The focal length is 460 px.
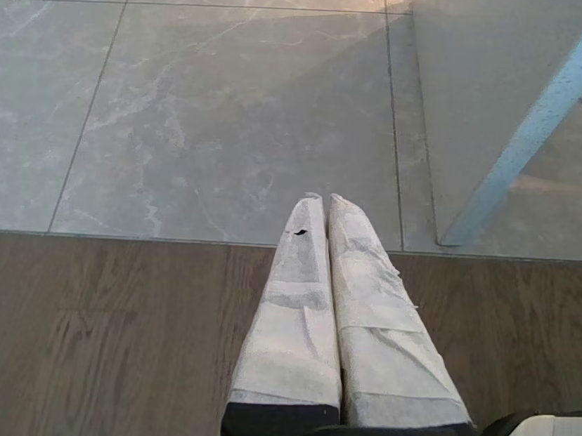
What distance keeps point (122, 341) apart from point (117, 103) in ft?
1.67

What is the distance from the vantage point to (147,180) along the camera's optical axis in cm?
85.3

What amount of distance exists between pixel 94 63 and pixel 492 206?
0.86 meters

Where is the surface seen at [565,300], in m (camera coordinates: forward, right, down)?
(0.762, 0.456, 0.139)

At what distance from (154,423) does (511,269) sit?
0.63 meters

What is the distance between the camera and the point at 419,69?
1.01 meters

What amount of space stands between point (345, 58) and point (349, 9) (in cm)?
17.1

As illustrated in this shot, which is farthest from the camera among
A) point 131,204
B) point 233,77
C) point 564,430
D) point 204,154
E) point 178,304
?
point 233,77

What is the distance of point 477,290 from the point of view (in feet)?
2.51

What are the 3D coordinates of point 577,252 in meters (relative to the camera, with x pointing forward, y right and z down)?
(0.804, 0.500, 0.061)

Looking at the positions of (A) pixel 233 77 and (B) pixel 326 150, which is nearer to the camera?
(B) pixel 326 150

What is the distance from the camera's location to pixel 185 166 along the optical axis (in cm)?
87.3

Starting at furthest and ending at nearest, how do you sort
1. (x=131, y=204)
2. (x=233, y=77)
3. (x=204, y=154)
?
(x=233, y=77), (x=204, y=154), (x=131, y=204)

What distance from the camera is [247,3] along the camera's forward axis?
1.12 m

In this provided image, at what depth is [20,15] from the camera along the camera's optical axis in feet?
3.53

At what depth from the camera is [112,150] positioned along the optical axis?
0.89 m

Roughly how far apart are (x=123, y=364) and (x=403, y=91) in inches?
30.08

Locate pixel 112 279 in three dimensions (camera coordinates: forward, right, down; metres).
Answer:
(0.751, -0.300, 0.104)

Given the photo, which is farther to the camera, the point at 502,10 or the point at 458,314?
the point at 458,314

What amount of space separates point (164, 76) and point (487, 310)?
0.79 m

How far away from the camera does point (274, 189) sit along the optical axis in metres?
0.85

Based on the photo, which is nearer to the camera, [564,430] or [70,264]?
[564,430]

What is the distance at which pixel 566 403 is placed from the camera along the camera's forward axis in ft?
2.22
